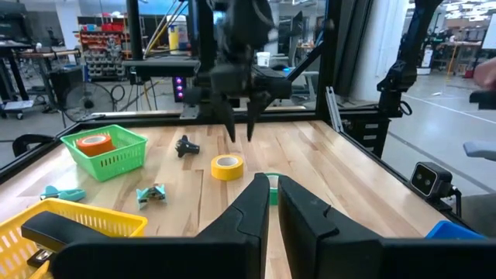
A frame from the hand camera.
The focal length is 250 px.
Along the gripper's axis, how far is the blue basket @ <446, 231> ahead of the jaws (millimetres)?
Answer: About 111 mm along the axis.
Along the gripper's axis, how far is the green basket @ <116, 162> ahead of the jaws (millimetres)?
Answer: About 319 mm along the axis.
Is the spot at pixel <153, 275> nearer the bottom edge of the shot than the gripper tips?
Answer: Yes.
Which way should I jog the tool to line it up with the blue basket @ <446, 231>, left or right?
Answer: I'm going with right.
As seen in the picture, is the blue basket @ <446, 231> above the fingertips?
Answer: No.
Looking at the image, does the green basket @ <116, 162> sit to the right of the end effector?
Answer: No
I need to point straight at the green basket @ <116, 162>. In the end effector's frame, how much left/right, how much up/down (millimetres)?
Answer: You'd move 256 mm left and 135 mm down.
